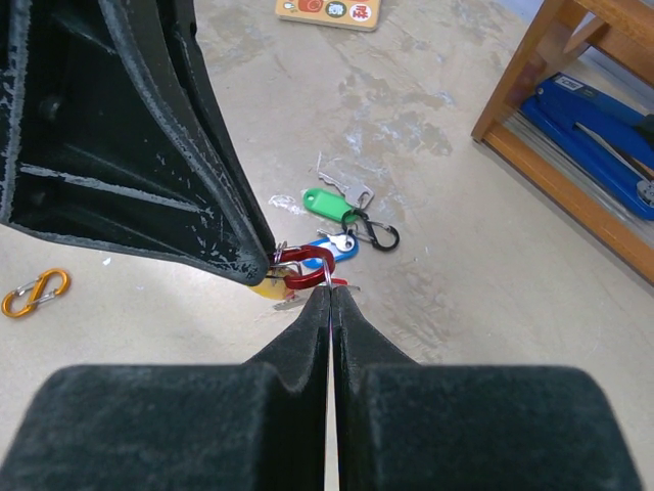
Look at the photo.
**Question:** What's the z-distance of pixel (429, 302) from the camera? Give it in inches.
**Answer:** around 13 in

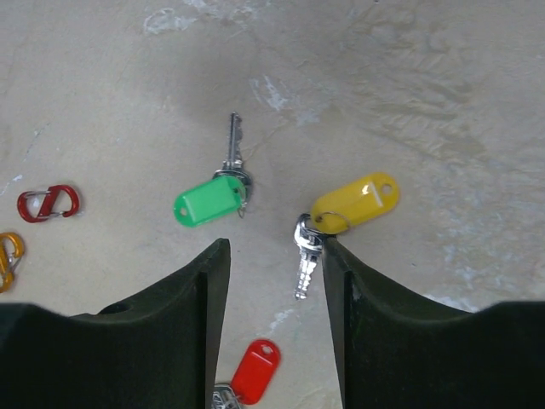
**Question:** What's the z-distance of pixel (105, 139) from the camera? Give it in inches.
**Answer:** around 8 in

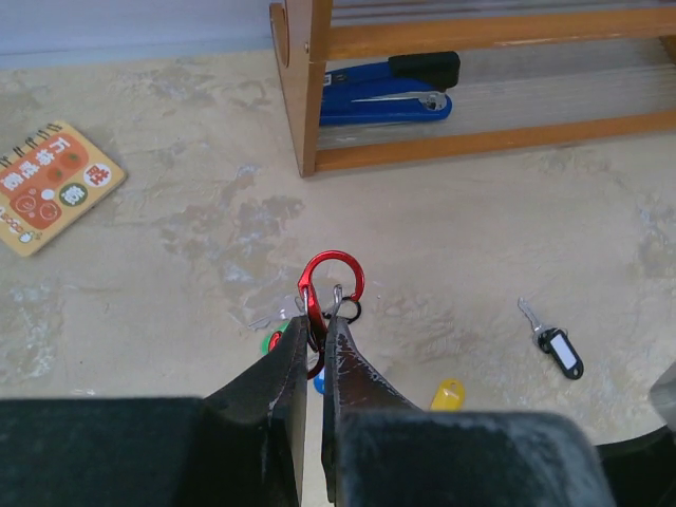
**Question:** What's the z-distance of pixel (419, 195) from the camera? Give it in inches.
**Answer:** around 16 in

